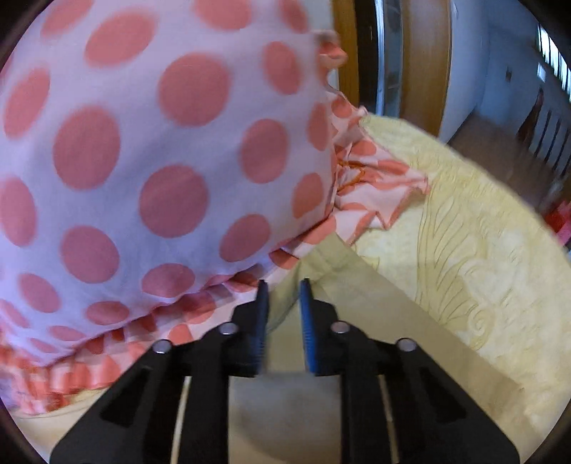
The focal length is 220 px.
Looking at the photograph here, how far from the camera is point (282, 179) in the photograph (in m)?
0.083

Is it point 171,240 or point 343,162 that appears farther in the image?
point 343,162

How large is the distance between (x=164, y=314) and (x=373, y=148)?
198 mm

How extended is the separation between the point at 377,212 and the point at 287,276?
68 millimetres

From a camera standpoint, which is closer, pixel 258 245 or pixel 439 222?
pixel 258 245

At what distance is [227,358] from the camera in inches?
2.51

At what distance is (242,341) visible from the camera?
71mm

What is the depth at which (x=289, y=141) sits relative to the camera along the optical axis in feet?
0.256

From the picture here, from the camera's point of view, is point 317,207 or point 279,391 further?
point 317,207

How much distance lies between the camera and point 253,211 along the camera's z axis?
0.270ft

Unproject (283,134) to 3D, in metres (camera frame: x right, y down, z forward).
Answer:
(-0.001, -0.036, 0.074)

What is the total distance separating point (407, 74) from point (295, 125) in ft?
4.083

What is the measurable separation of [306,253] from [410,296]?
63mm

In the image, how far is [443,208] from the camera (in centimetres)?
13.0

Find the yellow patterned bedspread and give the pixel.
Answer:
(474,257)

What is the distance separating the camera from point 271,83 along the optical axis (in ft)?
0.207

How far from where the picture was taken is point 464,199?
0.132 meters

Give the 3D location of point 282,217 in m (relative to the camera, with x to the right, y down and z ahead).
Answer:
(-0.001, -0.007, 0.095)
